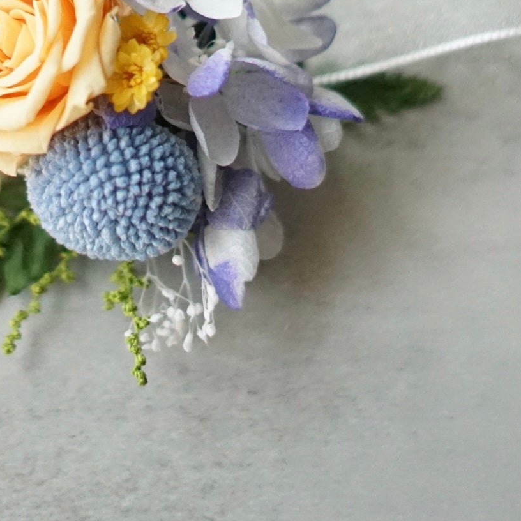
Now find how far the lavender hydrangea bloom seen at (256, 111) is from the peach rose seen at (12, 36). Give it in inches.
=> 1.8 inches
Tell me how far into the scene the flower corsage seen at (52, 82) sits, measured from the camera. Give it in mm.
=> 238 millimeters
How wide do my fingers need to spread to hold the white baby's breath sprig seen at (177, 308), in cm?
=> 1.5 centimeters
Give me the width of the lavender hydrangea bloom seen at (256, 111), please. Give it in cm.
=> 3.5 centimeters
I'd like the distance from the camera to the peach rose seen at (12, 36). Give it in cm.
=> 24.1 centimeters
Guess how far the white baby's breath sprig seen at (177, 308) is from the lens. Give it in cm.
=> 27.2 centimeters
